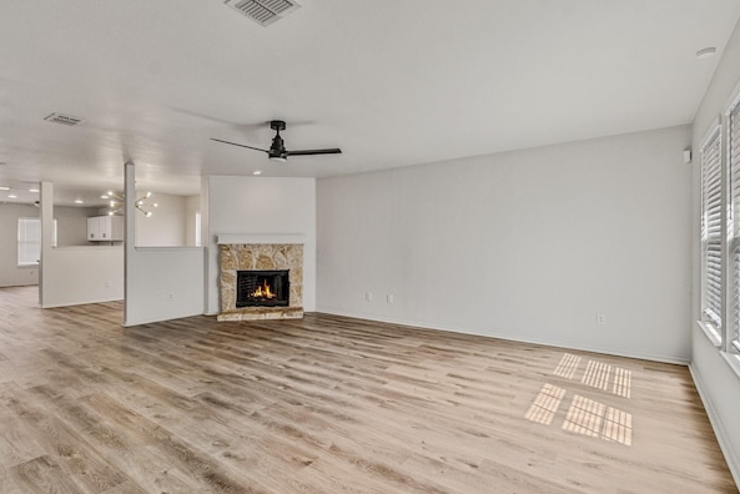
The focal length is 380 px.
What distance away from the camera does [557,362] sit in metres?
4.15

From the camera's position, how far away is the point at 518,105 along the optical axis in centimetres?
348

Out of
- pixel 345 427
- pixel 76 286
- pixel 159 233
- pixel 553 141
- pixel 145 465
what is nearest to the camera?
pixel 145 465

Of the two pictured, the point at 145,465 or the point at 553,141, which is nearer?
the point at 145,465

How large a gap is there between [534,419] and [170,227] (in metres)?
9.94

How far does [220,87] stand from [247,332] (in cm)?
358

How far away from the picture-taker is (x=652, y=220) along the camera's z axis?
4185 millimetres

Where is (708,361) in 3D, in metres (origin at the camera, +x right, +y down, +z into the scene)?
(2.65, 0.90, 3.01)

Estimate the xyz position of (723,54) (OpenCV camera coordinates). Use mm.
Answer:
(2313, -1263, 2553)

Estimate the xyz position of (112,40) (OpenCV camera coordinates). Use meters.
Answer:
(-1.58, -1.27, 2.35)

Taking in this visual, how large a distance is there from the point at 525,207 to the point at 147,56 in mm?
4345

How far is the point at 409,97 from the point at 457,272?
2.95m

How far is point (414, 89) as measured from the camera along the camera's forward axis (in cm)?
313

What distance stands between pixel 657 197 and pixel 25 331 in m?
8.50

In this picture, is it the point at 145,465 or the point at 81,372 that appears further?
the point at 81,372

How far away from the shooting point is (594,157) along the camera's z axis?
4.52 m

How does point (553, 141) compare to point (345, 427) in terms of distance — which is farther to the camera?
point (553, 141)

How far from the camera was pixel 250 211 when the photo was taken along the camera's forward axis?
22.9ft

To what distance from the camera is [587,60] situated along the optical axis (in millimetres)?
2656

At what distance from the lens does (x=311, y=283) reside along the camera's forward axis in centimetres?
721

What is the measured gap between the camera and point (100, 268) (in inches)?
334

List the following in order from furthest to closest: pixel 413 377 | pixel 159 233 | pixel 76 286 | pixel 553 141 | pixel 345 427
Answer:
pixel 159 233 > pixel 76 286 > pixel 553 141 > pixel 413 377 > pixel 345 427

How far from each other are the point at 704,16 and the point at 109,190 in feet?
33.5
